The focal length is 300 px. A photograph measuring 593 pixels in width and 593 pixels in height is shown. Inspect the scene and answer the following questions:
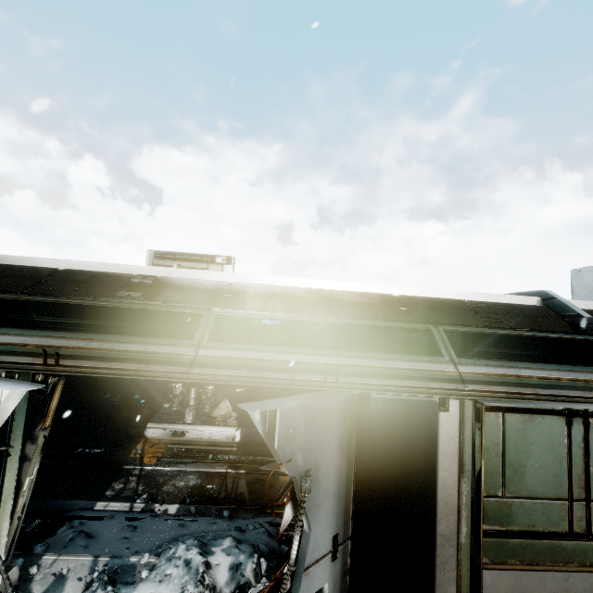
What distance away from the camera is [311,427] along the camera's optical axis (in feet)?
9.81

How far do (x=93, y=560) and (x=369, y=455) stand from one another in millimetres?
4166

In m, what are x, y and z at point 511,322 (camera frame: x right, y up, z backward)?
(4.40, -0.54, -6.05)

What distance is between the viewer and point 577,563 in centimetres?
347

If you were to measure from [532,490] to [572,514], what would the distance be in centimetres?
55

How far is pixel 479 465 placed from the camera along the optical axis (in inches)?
141

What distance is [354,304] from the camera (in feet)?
20.0

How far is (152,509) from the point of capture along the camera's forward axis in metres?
5.95

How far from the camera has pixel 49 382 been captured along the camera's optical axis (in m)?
3.59

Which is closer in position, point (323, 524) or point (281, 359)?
point (323, 524)

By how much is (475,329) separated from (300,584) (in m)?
4.15

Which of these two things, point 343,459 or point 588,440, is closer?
point 343,459

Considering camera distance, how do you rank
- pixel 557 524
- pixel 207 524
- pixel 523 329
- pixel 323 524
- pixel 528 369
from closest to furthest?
pixel 323 524 < pixel 557 524 < pixel 528 369 < pixel 207 524 < pixel 523 329

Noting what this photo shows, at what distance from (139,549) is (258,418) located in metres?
4.40

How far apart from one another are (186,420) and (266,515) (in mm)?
4880

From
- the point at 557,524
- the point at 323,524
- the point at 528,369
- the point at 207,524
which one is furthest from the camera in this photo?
the point at 207,524

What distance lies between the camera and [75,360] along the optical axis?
370cm

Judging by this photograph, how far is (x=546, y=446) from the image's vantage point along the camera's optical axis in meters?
3.57

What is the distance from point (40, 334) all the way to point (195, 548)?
3.65 meters

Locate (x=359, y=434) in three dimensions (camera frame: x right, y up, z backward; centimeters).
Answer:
(77, -167, -360)

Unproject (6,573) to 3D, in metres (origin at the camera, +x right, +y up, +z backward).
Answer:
(-2.76, -2.63, -2.82)

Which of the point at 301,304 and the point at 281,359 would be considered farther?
the point at 301,304

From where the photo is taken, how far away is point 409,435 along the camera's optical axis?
3631 millimetres
